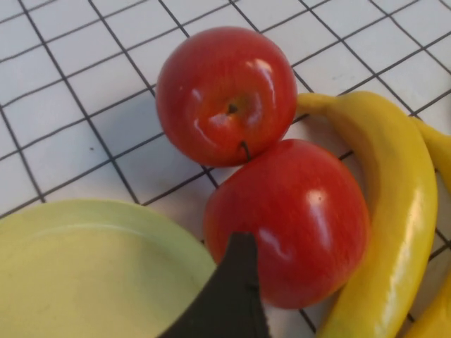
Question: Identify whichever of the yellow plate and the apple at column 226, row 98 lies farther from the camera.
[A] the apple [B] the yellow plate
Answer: [B]

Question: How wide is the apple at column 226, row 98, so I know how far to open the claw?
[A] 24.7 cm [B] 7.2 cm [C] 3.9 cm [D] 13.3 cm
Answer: [B]

